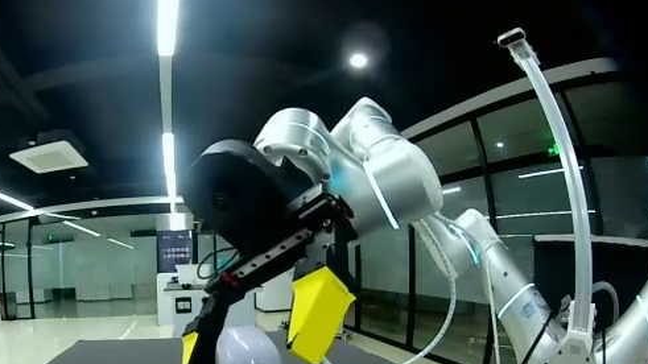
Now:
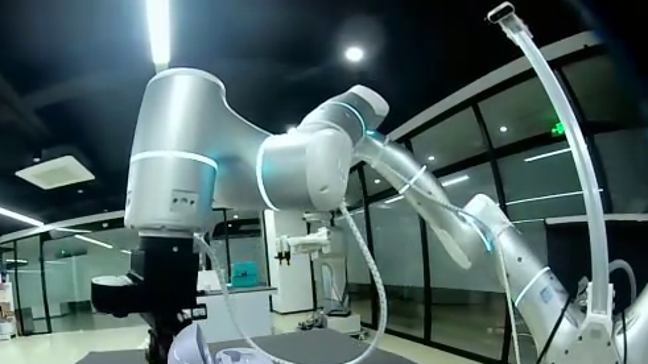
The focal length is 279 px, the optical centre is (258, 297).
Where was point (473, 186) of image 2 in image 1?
[464, 198]
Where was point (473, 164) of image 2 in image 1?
[466, 177]
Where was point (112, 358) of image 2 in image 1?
[102, 347]
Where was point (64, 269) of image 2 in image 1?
[50, 255]
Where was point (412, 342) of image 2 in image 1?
[394, 347]
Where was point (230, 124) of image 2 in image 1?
moved
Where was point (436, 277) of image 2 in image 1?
[421, 285]
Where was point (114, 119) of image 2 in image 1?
[112, 107]
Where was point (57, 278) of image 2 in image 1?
[43, 264]
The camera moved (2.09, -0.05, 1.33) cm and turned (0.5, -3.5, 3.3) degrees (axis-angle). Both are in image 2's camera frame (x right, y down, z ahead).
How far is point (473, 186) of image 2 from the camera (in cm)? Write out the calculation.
Match in image 1: (464, 198)
Lens distortion: too large to triangulate
Estimated depth ≈ 175.3 cm
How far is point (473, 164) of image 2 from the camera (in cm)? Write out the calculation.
Match in image 1: (466, 177)
Lens distortion: too large to triangulate
Estimated depth ≈ 167.7 cm
